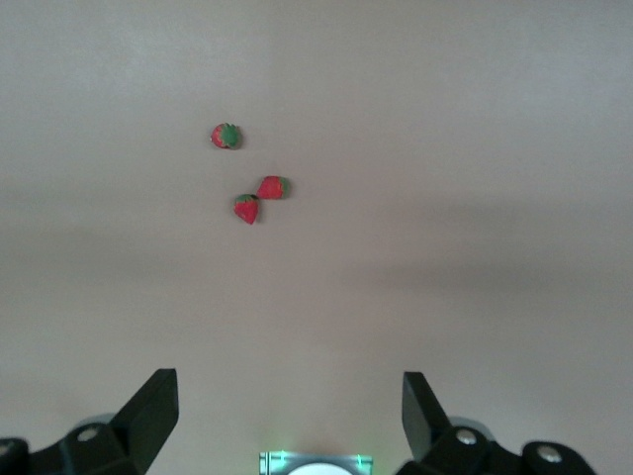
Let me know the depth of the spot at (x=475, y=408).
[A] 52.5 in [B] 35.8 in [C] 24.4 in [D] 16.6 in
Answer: [C]
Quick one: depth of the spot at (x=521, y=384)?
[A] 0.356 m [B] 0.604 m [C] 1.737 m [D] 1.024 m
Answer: [B]
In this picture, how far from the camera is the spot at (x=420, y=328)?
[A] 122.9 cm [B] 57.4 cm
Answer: [B]
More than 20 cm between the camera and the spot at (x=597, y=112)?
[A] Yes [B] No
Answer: [A]
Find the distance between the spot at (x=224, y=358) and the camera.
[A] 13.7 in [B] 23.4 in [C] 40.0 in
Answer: [B]
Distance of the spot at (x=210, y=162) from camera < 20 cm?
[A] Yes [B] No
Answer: [B]
